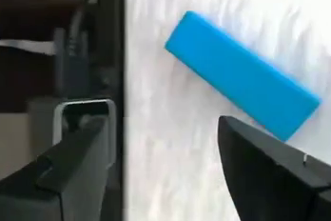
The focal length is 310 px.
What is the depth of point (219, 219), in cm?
16.9
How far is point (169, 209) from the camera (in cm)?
18.8
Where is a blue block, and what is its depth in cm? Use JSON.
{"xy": [241, 87], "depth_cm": 14.6}
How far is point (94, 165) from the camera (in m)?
0.09
